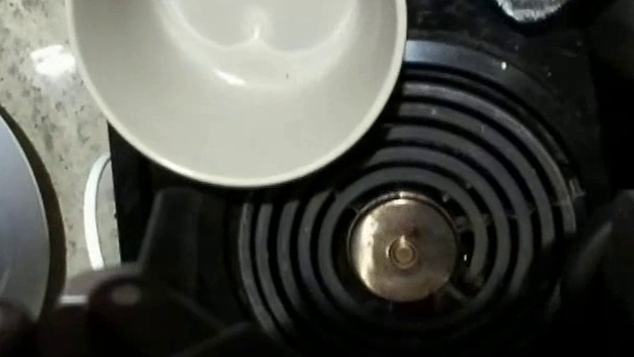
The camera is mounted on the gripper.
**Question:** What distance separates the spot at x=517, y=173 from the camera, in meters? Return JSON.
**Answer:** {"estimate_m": 0.424}

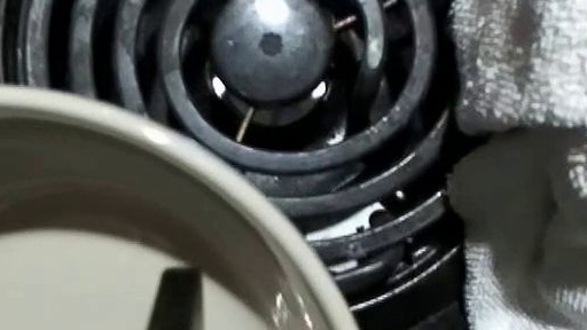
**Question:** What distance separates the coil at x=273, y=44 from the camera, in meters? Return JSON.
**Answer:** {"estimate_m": 0.254}

